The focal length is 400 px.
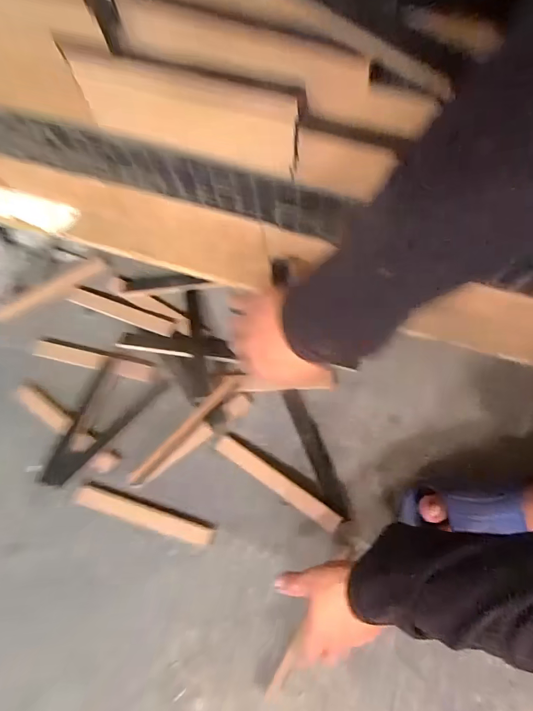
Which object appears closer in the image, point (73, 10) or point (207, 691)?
point (73, 10)

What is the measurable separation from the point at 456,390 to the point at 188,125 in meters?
0.449

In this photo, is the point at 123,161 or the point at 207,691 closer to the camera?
the point at 123,161

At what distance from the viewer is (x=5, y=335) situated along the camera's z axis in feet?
1.904

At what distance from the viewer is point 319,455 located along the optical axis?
0.521 meters

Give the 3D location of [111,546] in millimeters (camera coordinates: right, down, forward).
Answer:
(-191, 237, 511)

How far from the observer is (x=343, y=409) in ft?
1.777

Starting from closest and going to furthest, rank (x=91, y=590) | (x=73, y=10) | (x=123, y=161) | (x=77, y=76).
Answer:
(x=73, y=10) → (x=77, y=76) → (x=123, y=161) → (x=91, y=590)

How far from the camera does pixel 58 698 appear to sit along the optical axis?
46.2cm

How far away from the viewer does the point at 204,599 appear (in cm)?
48.8

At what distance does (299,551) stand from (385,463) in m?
0.154

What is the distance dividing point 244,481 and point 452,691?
0.323 m

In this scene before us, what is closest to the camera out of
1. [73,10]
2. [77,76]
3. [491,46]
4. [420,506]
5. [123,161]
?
[491,46]

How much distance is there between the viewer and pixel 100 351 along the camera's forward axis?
0.573 m

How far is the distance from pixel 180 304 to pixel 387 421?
33.4cm

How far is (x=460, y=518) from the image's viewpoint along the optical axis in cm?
42.6

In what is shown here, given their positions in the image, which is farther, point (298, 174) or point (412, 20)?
point (298, 174)

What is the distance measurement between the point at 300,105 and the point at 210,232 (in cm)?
19.9

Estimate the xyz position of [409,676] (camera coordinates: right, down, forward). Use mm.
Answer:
(161, 359, 452)

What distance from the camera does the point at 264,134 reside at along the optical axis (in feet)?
0.946

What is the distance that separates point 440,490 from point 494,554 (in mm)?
173

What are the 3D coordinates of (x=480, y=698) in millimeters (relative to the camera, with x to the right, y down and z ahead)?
(236, 376, 440)

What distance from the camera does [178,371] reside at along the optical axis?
0.552 meters
